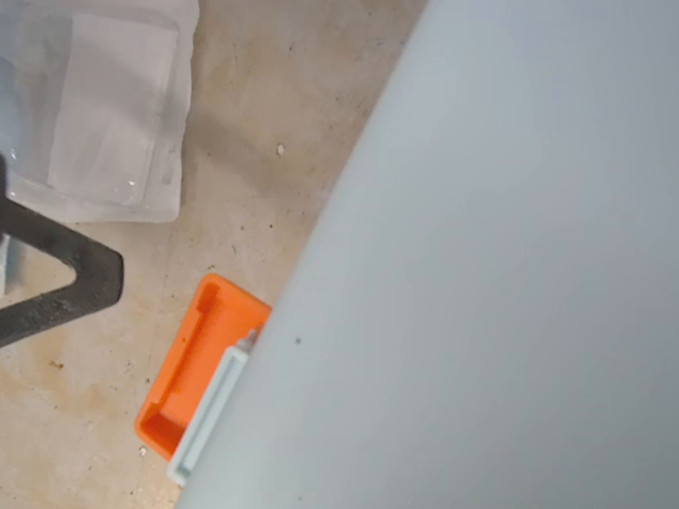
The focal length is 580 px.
pixel column 611, row 314 further than 4 cm from cam
Reply YES or NO.
YES

distance from camera to pixel column 334, row 112 (cm)? Round it. Use a full sentence.
The distance from the camera to pixel column 334, row 112 is 26 cm.

Is it more than 5 cm from the camera to pixel column 378, row 151? Reply YES or NO.
YES

camera to pixel column 584, row 189 distance pls
Report lengths in cm. Round it. Use a full sentence.
Pixel column 584, row 189 sits 9 cm from the camera.

If I'm looking through this camera, how far away is pixel column 574, row 454 (cm)? Round it. Use a full sentence.
The range from the camera to pixel column 574, row 454 is 8 cm.

What's the camera depth reading for pixel column 404, row 287 (cm)? Round it. Use a full sentence.
Measured from the camera, pixel column 404, row 287 is 9 cm away.

Give me the depth of pixel column 423, row 355. Report lengths in cm. Round it. Use a full sentence.
The camera is separated from pixel column 423, row 355 by 9 cm.

